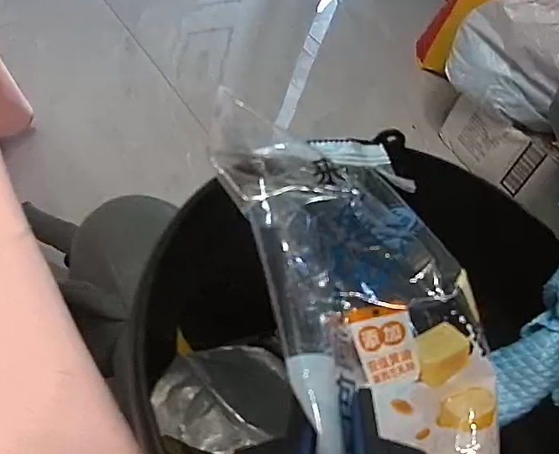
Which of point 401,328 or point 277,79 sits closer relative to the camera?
point 401,328

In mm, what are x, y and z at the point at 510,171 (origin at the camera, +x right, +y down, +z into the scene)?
(435, -113, 907)

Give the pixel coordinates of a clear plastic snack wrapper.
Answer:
[352,273]

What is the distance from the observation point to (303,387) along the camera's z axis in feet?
0.360

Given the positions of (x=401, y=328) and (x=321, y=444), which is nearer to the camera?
(x=321, y=444)

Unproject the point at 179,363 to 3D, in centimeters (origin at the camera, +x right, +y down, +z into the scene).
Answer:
(-4.0, 5.2, 19.3)

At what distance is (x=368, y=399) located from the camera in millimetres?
107

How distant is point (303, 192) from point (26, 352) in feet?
0.337

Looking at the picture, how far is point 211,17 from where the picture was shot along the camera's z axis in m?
1.104

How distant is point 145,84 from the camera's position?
2.962 ft

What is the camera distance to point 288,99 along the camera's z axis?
3.215 ft

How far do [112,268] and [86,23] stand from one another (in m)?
0.811

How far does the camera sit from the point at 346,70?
110.3 cm

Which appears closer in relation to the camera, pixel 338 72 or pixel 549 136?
pixel 549 136

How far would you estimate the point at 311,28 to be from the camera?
1191 millimetres

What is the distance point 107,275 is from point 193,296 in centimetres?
19.2

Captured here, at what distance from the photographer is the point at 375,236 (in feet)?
0.462

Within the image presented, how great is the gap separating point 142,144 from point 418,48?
0.804 metres
